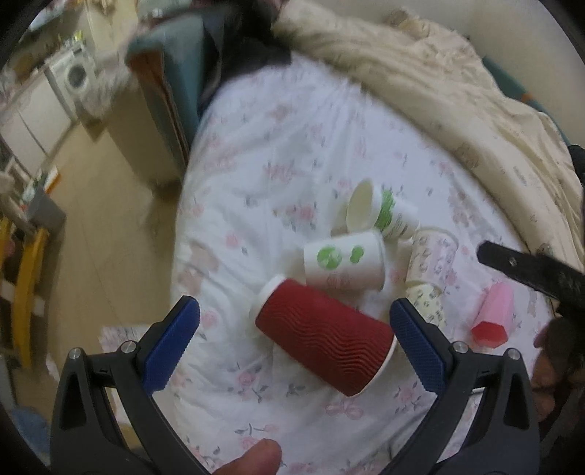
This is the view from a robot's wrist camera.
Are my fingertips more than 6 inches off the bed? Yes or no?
No.
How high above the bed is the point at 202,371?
0.0 inches.
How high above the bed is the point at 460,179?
0.8 inches.
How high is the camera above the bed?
9.8 inches.
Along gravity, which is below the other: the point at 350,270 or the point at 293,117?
The point at 293,117.
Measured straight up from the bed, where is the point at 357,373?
2.8 inches.
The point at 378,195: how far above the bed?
2.4 inches.
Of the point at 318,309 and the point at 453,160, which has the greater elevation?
The point at 318,309.
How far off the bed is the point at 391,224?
1.6 inches.
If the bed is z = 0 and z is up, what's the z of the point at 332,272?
1.7 inches.
